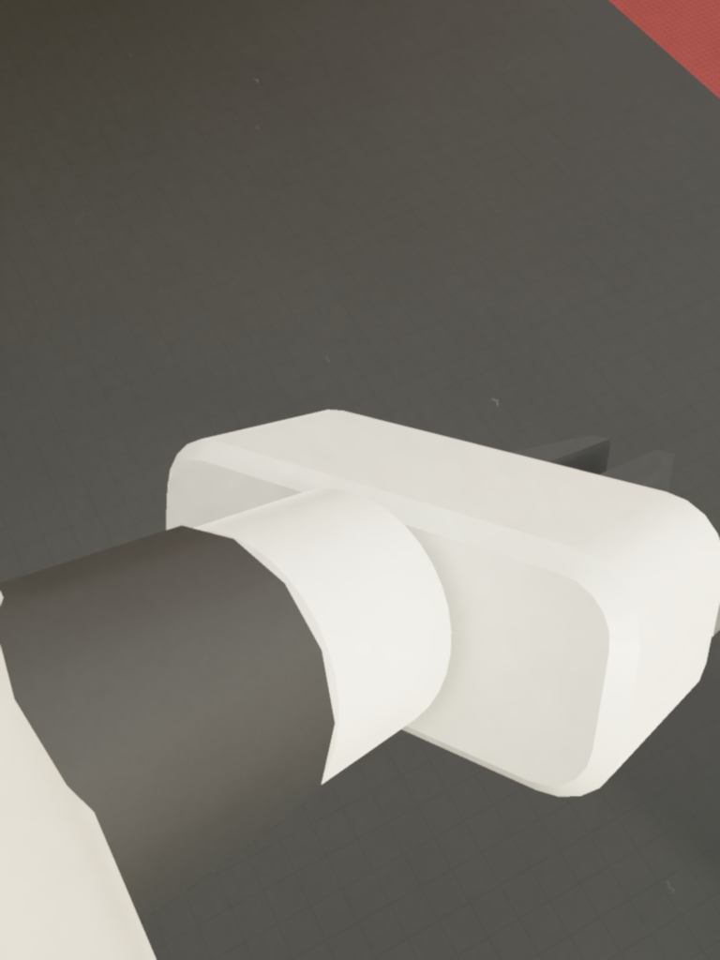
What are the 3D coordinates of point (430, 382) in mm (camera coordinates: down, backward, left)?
(-47, -481, -34)

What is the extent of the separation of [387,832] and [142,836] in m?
0.262

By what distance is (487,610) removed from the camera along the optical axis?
0.602 feet

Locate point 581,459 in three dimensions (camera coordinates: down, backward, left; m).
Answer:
(-0.006, -0.303, -0.067)

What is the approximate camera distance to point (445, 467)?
216 millimetres

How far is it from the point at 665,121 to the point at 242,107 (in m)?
0.245

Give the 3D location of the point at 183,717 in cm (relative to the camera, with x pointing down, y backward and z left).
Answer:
(3.1, -13.2, 2.3)

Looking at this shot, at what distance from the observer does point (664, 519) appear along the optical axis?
0.645 feet

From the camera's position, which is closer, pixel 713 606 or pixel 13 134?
pixel 713 606

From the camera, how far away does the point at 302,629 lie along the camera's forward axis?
15.4 cm

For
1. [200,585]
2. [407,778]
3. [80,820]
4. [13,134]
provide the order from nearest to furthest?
[80,820]
[200,585]
[407,778]
[13,134]

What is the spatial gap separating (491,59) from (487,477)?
47.9 cm

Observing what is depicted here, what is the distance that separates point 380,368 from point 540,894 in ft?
0.803

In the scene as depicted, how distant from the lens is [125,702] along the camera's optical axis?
0.128 metres

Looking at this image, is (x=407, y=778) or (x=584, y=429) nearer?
(x=407, y=778)

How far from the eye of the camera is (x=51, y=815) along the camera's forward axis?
10.8 cm

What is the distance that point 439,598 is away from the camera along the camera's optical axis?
183mm

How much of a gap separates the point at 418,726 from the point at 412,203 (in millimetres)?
401

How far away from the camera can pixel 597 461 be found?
0.314 m

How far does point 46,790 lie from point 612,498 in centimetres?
13.0

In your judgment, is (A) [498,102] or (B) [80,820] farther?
(A) [498,102]

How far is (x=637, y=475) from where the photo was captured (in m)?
0.278

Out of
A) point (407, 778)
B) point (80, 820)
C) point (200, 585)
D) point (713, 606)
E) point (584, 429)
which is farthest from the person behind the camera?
point (584, 429)
